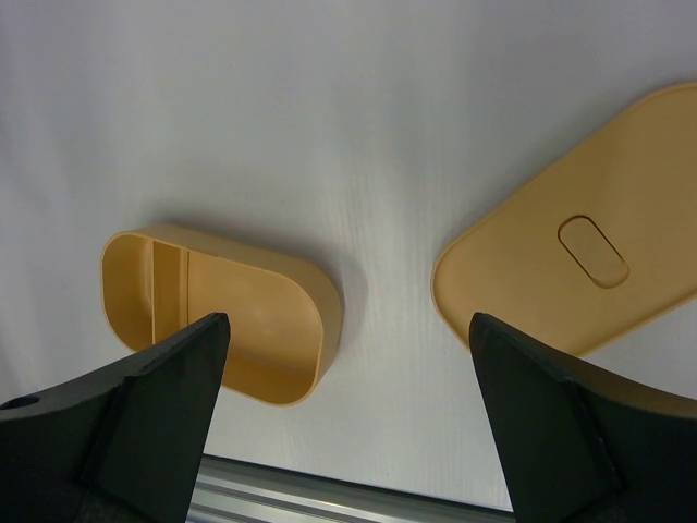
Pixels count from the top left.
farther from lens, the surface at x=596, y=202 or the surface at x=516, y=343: The surface at x=596, y=202
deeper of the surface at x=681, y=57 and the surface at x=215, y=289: The surface at x=215, y=289
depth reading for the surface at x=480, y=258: 26.0 cm
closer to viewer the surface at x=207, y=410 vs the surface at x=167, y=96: The surface at x=207, y=410
